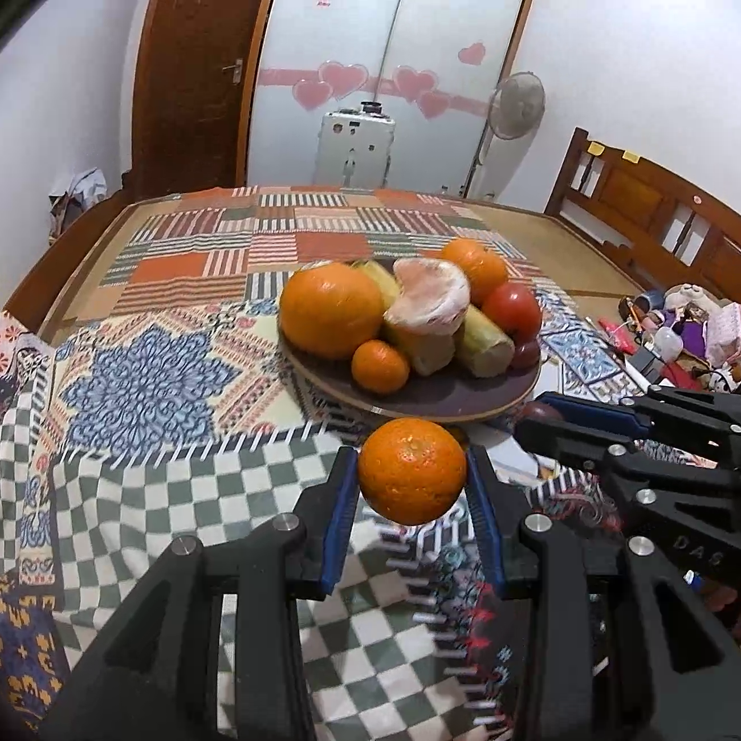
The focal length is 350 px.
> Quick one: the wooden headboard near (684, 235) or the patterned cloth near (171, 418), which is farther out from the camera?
the wooden headboard
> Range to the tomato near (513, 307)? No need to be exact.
0.24 meters
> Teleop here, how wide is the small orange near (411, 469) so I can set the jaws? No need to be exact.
0.03 meters
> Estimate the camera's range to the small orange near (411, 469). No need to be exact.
0.10 meters
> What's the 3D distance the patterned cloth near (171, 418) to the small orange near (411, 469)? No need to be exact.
0.17 meters
